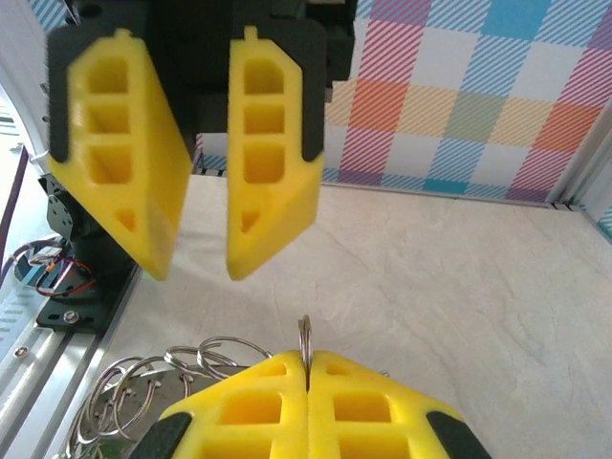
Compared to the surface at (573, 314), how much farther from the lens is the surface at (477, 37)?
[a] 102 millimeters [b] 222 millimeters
a
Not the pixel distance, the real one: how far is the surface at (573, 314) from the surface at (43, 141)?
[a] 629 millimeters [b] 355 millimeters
a
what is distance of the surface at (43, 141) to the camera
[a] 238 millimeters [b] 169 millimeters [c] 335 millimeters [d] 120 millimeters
c
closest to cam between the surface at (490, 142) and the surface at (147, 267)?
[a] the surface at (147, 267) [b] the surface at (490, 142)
a
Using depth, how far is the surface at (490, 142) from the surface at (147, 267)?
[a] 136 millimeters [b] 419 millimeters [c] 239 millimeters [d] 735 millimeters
d
